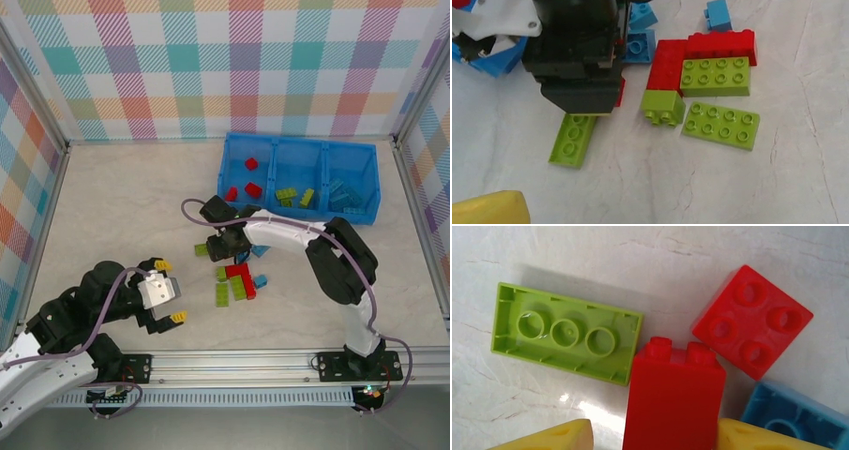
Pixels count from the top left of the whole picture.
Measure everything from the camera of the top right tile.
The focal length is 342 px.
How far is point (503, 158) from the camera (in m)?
0.35
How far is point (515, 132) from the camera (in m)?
0.37
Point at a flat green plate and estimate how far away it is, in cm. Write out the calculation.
Position in the image: (721, 125)
Endpoints: (687, 116), (755, 132)
Span in pixels = √((755 - 687)² + (132 - 116)²) = 70 px
Real span ≈ 6.3 cm
Distance from the camera = focal length · real span / span in pixels = 342 · 6.3 / 70 = 30.8 cm
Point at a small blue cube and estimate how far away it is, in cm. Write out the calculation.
Position in the image: (718, 14)
Endpoints: (706, 18), (729, 14)
Span in pixels = √((729 - 706)² + (18 - 14)²) = 23 px
Real span ≈ 2.3 cm
Distance from the camera = focal length · real span / span in pixels = 342 · 2.3 / 23 = 34.2 cm
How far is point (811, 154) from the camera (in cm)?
27.7
